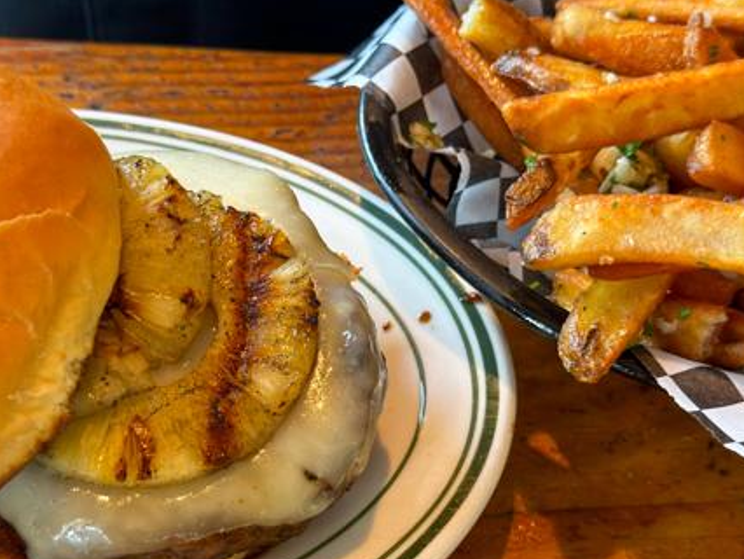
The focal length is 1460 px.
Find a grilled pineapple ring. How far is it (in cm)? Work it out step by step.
Position in the image: (215, 378)
Edges: (117, 483), (299, 259)
Apparent size = sqrt((299 - 117)^2 + (483 - 259)^2) = 289 px
True size: about 6.6 cm
Distance from the camera = focal length * true size / apparent size = 1460 * 6.6 / 289 = 33.3 cm
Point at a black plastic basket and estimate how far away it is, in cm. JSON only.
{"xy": [531, 306], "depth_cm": 36.6}
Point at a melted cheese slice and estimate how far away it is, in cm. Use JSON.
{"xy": [255, 477], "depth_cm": 32.8}
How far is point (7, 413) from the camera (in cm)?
30.5
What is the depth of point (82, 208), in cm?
32.0
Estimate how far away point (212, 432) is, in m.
0.326
